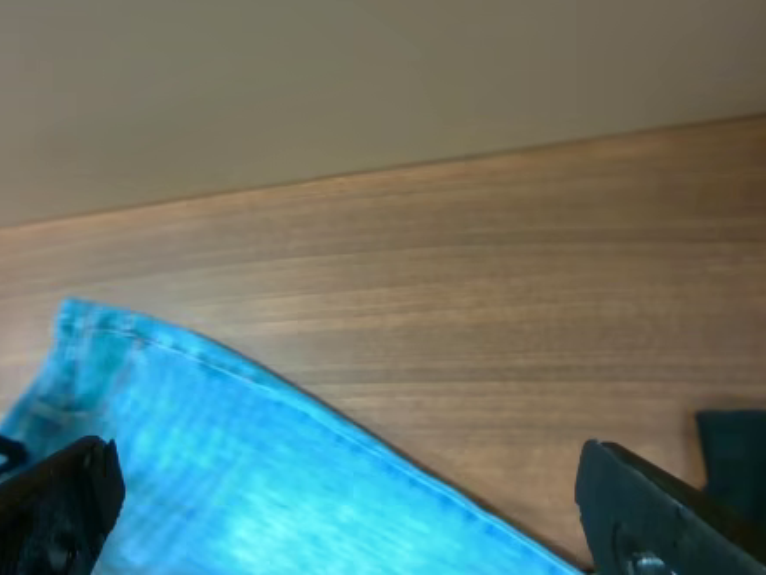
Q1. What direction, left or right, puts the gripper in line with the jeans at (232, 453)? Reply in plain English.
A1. Relative to my fingers, the jeans at (232, 453) is on my left.

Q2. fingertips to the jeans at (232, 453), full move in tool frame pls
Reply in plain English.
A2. Measured from the fingertips in gripper coordinates, the jeans at (232, 453) lies 106 mm left, 296 mm down and 314 mm forward.

